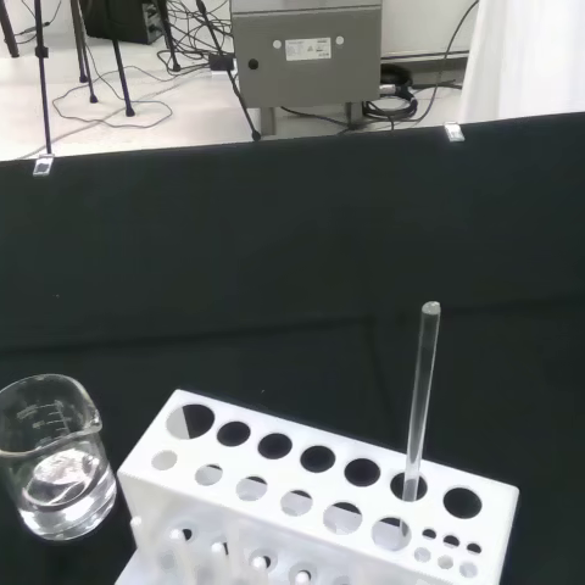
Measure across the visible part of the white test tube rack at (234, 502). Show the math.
Actual span ≈ 23.6 cm
Opposite edges: (122, 487), (516, 487)
Span in pixels = 516 - 122 = 394 px
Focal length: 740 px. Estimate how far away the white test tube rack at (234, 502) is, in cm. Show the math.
Depth = focal length × actual span / span in pixels = 740 × 23.6 / 394 = 44.3 cm
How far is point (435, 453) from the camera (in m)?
0.56
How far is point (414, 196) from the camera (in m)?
0.82
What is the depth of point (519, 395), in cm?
60.0
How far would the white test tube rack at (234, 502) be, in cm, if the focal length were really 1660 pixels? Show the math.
Depth = focal length × actual span / span in pixels = 1660 × 23.6 / 394 = 99.4 cm
